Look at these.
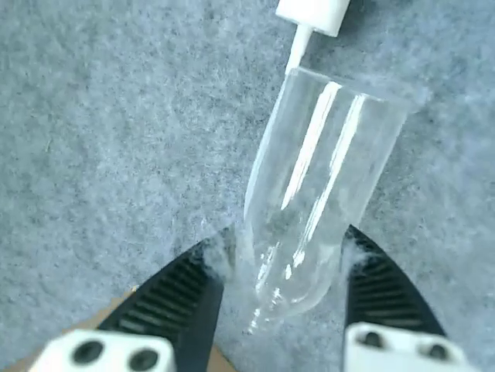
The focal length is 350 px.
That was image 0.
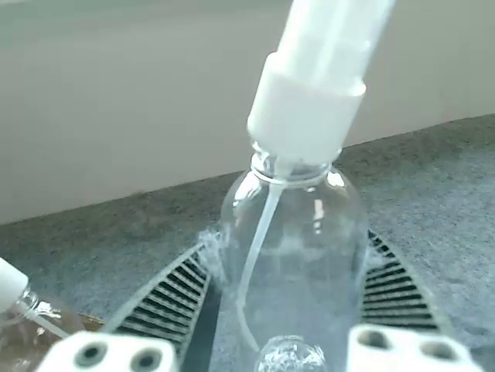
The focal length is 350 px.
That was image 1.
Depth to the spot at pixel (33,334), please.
17.1 centimetres.
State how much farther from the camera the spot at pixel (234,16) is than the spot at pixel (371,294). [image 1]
Just about 31.0 centimetres.
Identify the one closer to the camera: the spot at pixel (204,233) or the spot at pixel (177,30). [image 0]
It looks like the spot at pixel (177,30) is nearer.
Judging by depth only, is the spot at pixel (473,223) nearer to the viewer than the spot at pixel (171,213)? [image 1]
Yes
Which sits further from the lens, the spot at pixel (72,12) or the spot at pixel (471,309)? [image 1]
I'd go with the spot at pixel (72,12).
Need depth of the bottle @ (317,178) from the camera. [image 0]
It's roughly 13.2 centimetres from the lens.
